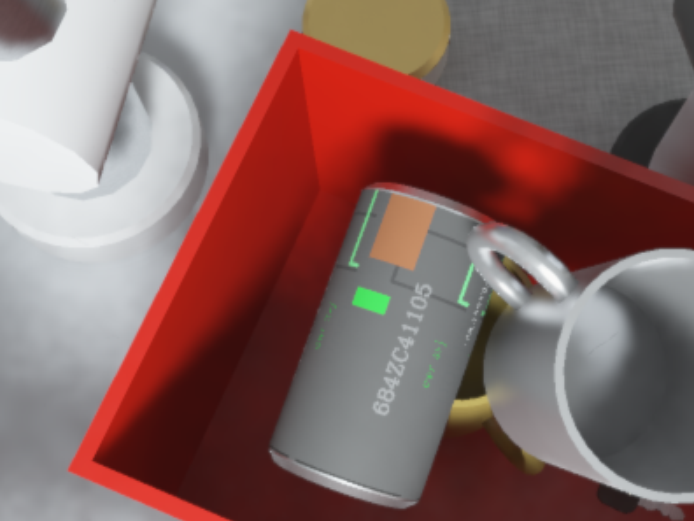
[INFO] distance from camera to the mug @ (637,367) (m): 0.448
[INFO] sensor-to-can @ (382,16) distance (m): 0.607
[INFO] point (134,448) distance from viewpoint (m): 0.452
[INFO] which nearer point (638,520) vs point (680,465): point (680,465)
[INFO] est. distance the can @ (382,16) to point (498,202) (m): 0.153
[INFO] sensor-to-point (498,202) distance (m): 0.515
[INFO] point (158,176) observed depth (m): 0.582
